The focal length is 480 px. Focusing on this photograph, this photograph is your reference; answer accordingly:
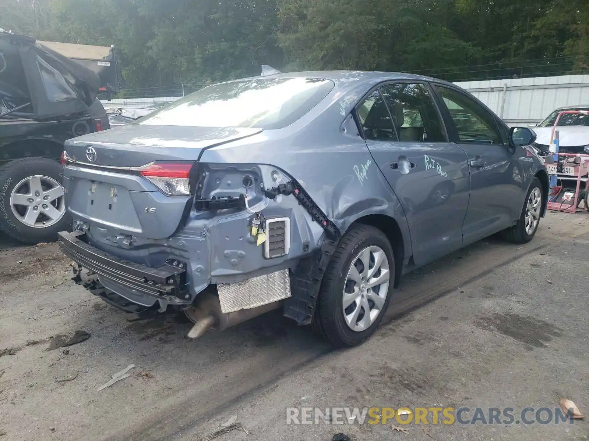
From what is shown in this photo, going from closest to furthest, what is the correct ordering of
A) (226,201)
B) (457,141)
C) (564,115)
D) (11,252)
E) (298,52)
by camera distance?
(226,201) < (457,141) < (11,252) < (564,115) < (298,52)

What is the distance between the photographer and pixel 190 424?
99.0 inches

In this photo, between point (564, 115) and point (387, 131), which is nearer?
point (387, 131)

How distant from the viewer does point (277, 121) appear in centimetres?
293

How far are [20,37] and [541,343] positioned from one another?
627cm

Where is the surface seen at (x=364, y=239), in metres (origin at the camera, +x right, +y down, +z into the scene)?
(0.46, 0.12, 3.13)

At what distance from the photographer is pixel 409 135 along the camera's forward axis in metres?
3.65

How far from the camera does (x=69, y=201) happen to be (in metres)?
3.33

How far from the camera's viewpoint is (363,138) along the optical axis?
324 cm

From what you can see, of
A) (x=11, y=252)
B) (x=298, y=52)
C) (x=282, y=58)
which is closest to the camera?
(x=11, y=252)

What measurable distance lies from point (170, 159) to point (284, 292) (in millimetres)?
1015

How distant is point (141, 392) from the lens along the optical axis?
2783 mm

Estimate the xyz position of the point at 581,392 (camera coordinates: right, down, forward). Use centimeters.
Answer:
(166, 99, 278)

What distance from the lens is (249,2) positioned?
2517cm

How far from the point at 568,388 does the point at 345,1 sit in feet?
62.5

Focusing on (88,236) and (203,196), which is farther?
(88,236)

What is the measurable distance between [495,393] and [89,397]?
2.32 meters

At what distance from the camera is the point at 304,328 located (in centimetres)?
351

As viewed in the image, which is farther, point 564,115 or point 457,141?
point 564,115

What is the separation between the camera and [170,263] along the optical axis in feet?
8.62

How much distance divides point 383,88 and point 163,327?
2.40 metres

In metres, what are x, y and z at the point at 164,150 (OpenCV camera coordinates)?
(-0.70, -0.38, 2.58)

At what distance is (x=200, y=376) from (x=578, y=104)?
12680 millimetres
